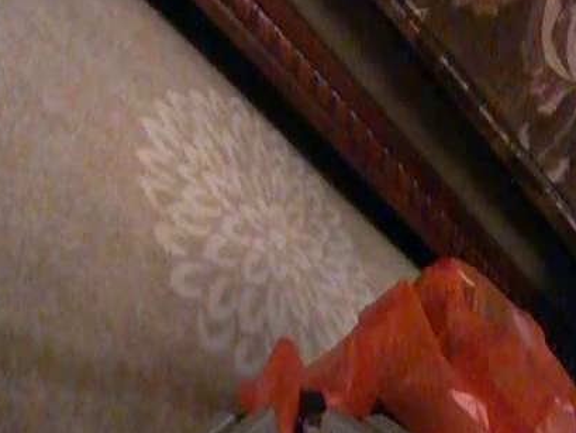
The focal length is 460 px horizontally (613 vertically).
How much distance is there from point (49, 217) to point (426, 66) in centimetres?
52.1

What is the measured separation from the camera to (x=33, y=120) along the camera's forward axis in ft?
1.497

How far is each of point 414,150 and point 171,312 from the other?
50.8 cm

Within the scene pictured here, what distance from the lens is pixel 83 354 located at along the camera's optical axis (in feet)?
1.231

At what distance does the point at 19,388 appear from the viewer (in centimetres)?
32.7

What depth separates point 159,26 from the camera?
0.709 meters

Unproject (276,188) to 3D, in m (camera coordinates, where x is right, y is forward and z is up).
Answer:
(-0.018, 0.733, 0.033)

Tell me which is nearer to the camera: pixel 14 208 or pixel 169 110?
pixel 14 208

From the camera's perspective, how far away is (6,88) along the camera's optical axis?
452 mm

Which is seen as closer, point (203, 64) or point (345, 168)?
point (203, 64)

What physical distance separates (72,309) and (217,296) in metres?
0.171

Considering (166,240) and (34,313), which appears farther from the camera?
(166,240)

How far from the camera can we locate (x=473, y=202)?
0.864m

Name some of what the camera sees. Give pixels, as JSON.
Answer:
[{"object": "garbage bag", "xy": [475, 391]}]

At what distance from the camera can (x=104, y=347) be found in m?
0.393

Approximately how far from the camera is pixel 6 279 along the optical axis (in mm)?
360

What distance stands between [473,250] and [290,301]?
46.1 cm

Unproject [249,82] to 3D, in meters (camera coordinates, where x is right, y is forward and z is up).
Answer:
(-0.070, 0.840, 0.182)
